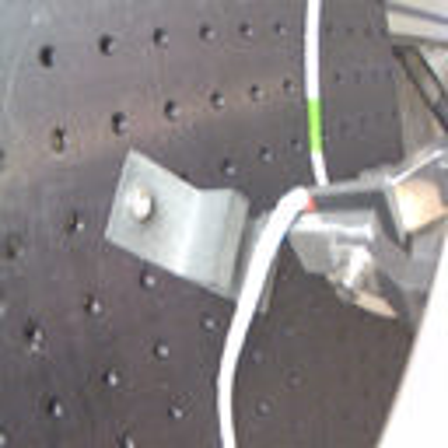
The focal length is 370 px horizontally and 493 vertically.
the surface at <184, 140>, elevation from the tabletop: 0.0 centimetres
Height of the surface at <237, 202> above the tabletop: 2.8 centimetres
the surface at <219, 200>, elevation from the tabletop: 2.0 centimetres
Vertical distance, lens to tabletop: 13.8 centimetres
